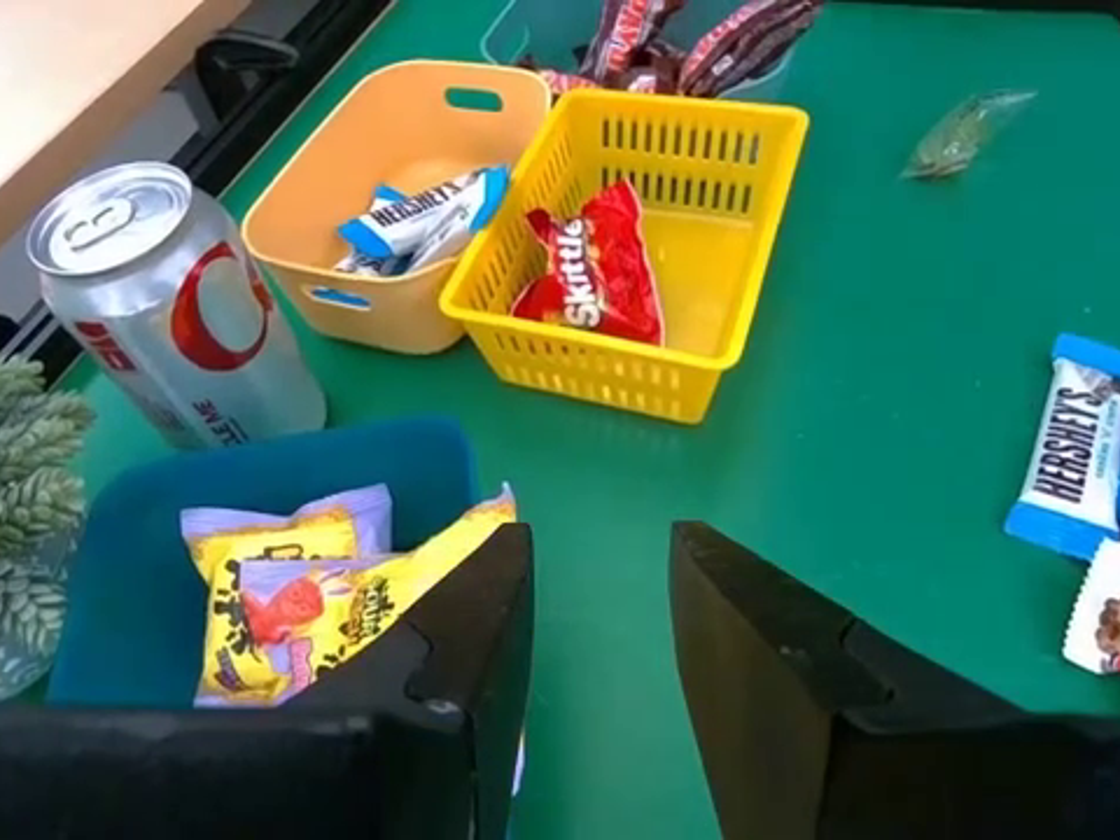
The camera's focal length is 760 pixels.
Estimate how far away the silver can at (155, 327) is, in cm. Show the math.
Physical span ≈ 6.0 cm
Edge pixels: (97, 358), (260, 273)
Span in the image = √((260 − 97)² + (358 − 273)²) = 184 px
Distance = focal length × physical span / span in the image = 760 × 6.0 / 184 = 24.8 cm
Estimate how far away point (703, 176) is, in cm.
36.0
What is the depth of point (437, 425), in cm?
24.5
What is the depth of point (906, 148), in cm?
38.7
